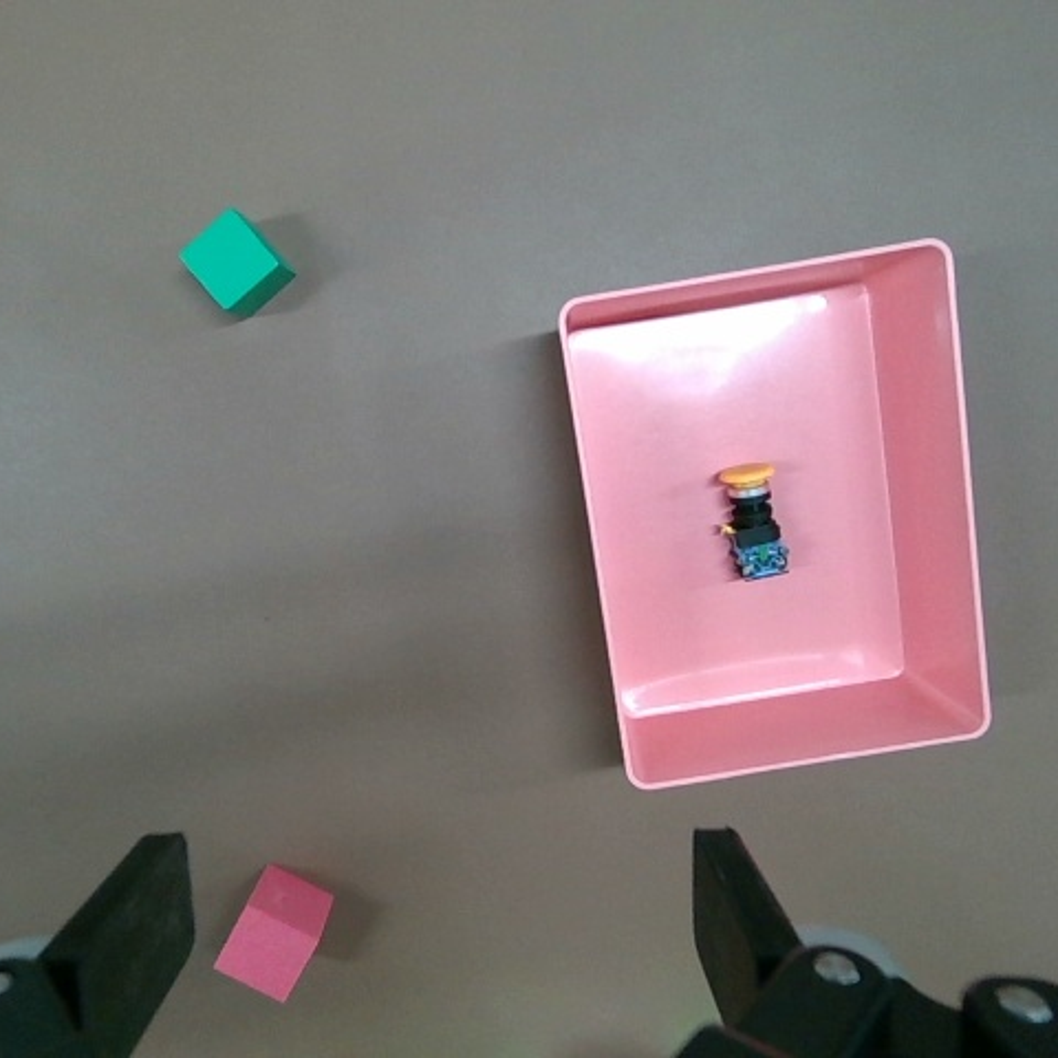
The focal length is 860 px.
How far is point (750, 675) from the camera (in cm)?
65.2
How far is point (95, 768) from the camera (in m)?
0.674
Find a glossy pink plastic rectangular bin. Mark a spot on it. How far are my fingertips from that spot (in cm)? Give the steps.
Where the fingertips would meet: at (442, 843), depth ≈ 16.4 cm
Glossy pink plastic rectangular bin: at (814, 369), depth ≈ 61.3 cm
Ahead = object depth - fingertip depth = 61.3 - 16.4 = 44.9 cm
Right of the fingertips ≈ 23.8 cm
Down from the fingertips ≈ -17.8 cm
Straight-line distance = sqrt(ahead^2 + right^2 + down^2) = sqrt(44.9^2 + 23.8^2 + (-17.8)^2) = 53.8 cm
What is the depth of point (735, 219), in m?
0.598
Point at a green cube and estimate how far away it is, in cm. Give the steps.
Location: (232, 258)
Opposite edges: (206, 230), (267, 300)
Apparent span = sqrt((267 - 206)^2 + (300 - 230)^2) = 93 px
Real span ≈ 5.9 cm
Depth = focal length * real span / apparent span = 860 * 5.9 / 93 = 54.6 cm
